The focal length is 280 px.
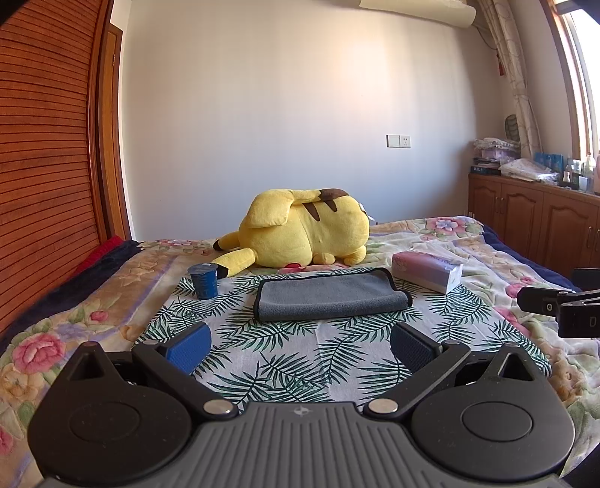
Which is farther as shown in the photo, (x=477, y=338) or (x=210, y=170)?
(x=210, y=170)

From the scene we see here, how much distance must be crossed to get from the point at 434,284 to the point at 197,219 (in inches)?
64.04

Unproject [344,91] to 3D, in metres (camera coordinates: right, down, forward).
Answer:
(0.268, -1.086, 1.556)

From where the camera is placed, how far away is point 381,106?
159.0 cm

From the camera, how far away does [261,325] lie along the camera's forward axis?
18.79 inches

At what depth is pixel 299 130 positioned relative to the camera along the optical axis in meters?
1.64

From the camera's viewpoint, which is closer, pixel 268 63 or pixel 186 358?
pixel 186 358

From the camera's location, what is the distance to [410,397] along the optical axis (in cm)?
6.2

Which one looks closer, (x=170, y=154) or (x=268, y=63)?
(x=268, y=63)

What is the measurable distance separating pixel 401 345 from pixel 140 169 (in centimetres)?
204.5

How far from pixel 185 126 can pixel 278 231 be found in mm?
1345

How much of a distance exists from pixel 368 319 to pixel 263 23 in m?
1.94

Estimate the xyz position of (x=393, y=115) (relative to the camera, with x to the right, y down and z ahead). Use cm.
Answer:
(60.1, -95.9, 161.2)

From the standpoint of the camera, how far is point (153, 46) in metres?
1.33

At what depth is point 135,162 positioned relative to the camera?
1.62 m

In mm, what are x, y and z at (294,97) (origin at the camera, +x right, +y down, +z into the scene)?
(-55, -1031, 1558)

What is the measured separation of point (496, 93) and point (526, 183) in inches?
39.13

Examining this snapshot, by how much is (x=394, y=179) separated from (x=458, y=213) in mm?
585

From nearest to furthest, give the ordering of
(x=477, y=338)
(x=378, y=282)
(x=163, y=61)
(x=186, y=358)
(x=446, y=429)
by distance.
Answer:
(x=446, y=429), (x=186, y=358), (x=477, y=338), (x=378, y=282), (x=163, y=61)

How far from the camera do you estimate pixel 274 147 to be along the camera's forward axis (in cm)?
166.5

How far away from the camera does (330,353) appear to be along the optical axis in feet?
1.30

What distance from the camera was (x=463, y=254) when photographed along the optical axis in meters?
0.81

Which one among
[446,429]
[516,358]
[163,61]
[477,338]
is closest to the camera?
[446,429]
